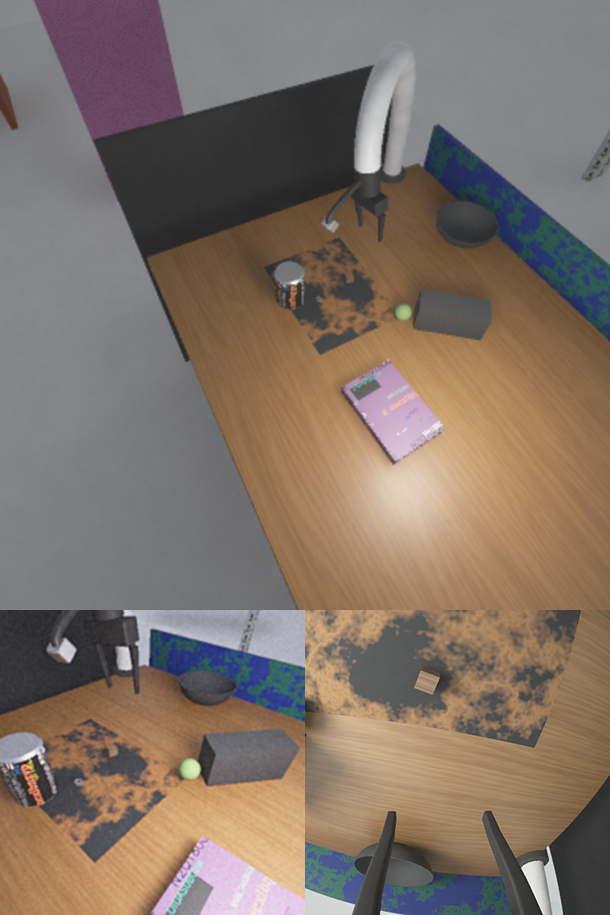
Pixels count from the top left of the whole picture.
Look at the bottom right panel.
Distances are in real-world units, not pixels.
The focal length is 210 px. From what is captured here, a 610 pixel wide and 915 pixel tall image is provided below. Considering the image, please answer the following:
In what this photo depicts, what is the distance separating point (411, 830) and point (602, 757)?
1.172 feet

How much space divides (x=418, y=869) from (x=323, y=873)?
0.891 ft

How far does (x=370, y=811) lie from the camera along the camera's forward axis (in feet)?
1.103

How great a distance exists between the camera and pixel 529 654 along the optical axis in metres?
0.192

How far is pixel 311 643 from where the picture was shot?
0.162 meters

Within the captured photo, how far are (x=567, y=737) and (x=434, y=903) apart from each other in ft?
1.620

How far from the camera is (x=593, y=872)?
43.5 cm

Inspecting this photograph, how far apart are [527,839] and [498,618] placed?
0.397 m

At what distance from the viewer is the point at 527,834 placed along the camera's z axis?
0.394 metres

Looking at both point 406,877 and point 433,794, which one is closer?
point 433,794

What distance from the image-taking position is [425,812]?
339 millimetres

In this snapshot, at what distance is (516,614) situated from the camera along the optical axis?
16.6cm

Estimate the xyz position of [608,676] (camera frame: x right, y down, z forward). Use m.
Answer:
(0.200, -0.105, 0.203)

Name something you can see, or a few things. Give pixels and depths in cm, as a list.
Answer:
- cube [427, 680]: 18.8 cm
- bowl [398, 867]: 44.7 cm

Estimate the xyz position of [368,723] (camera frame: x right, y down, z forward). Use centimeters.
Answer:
(-10.7, -4.8, 23.3)

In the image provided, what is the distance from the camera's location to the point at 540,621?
0.169 m

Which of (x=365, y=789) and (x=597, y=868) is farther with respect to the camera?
(x=597, y=868)

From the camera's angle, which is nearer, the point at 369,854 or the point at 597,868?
the point at 369,854
